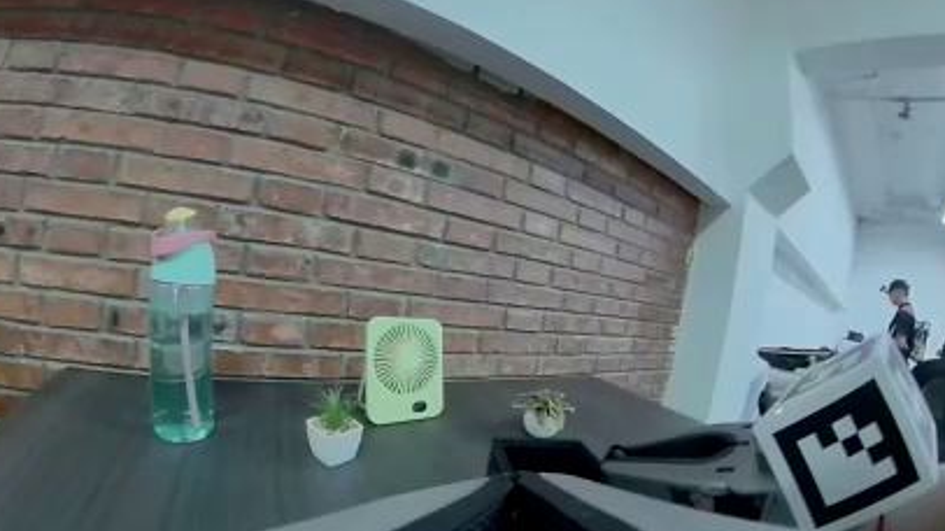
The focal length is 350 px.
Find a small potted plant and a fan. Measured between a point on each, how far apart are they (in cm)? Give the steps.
Small potted plant: pixel (336, 429), depth ≈ 38.0 cm
Fan: pixel (403, 350), depth ≈ 54.1 cm
Offset in the image plane ≈ 8.3 cm
Depth offset = 54.1 - 38.0 = 16.1 cm
Total distance = √(offset in the image plane² + depth offset²) = √(8.3² + 16.1²) = 18.1 cm
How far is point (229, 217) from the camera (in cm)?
47.6
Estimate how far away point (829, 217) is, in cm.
247.8
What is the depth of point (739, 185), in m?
1.167
